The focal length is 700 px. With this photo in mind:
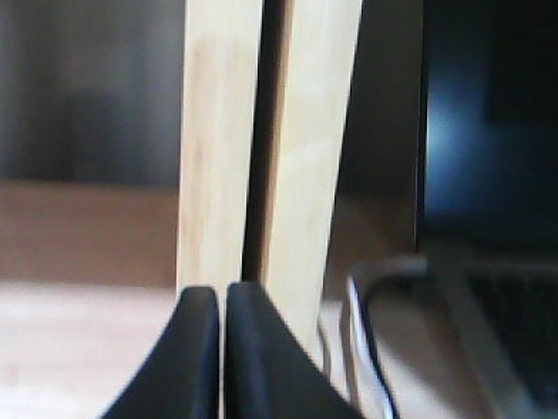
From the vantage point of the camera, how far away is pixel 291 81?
0.18m

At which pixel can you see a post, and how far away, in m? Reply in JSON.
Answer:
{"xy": [228, 60], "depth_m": 0.150}

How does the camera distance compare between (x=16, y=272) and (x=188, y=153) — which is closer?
(x=188, y=153)

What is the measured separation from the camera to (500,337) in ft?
1.22

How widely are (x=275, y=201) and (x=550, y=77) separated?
1.058 ft

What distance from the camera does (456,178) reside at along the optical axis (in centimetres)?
44.9

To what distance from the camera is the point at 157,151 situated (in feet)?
1.87

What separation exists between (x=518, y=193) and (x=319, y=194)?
0.31 meters

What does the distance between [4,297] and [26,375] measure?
6.4cm

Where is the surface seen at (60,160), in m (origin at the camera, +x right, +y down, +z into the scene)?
(-0.181, -0.040, 0.563)

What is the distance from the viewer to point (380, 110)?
0.57 metres

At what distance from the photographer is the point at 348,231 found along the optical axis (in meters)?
0.47

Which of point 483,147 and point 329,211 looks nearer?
point 329,211

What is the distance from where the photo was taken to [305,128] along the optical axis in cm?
17.4

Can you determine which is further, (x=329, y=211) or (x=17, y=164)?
(x=17, y=164)

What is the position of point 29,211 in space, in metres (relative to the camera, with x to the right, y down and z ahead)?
(-0.172, 0.002, 0.470)

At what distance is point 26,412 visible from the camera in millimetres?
307

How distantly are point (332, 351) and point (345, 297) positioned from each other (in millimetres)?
46
